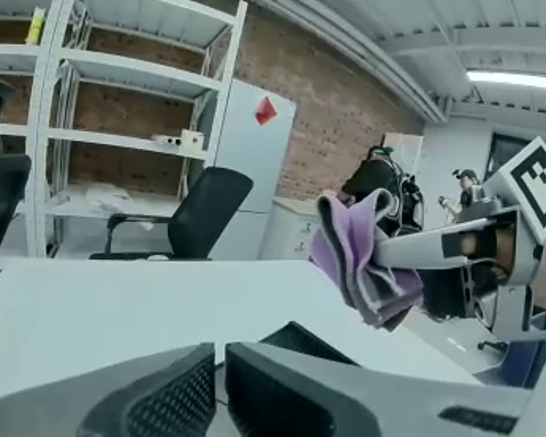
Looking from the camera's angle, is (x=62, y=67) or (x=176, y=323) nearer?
(x=176, y=323)

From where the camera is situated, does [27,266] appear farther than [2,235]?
No

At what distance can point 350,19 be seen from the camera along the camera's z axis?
2.380 m

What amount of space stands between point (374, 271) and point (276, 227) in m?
2.100

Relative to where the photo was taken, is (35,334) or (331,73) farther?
(331,73)

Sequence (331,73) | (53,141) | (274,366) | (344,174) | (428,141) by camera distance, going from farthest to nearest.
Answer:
1. (428,141)
2. (344,174)
3. (331,73)
4. (53,141)
5. (274,366)

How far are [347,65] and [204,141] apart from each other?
7.499 ft

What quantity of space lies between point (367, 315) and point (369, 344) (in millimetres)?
289

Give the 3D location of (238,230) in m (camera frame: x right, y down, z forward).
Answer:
(-0.257, 0.089, 1.773)

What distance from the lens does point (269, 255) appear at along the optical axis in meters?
2.345

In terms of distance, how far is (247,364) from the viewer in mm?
89

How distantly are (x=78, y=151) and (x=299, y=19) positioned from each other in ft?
7.682

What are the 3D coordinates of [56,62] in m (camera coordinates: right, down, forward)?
(-1.041, -0.823, 0.775)

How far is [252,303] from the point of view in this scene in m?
0.448

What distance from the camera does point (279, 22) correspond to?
207.1 centimetres

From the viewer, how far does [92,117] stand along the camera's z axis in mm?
1428

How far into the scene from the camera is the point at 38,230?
940mm

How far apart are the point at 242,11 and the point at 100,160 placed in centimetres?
150.0

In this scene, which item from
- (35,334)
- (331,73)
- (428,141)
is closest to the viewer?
(35,334)

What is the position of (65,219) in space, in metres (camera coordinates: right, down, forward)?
(-1.625, -0.006, 1.455)

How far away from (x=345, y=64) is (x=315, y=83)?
1.909 feet

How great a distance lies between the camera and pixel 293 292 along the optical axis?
543mm

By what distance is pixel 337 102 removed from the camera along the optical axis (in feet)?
9.051
